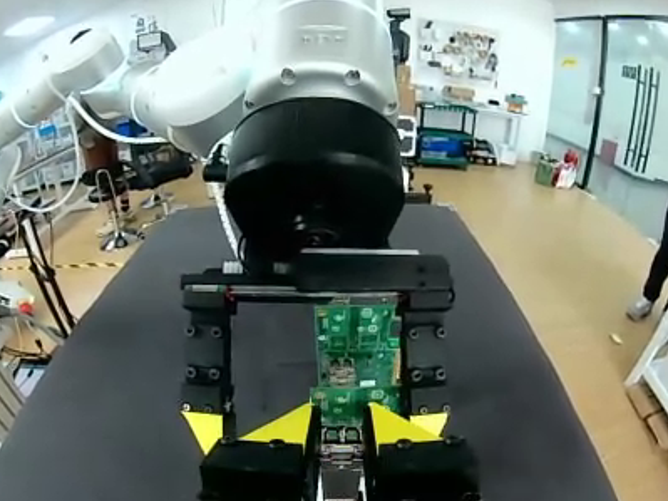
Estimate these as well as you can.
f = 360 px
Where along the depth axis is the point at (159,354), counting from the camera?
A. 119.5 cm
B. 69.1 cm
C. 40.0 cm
C

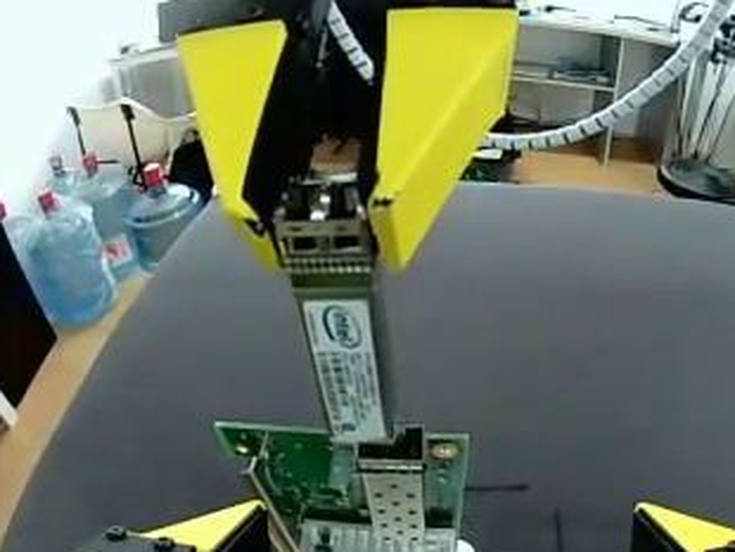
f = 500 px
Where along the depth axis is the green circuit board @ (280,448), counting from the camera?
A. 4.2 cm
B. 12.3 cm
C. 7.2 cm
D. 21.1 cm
B

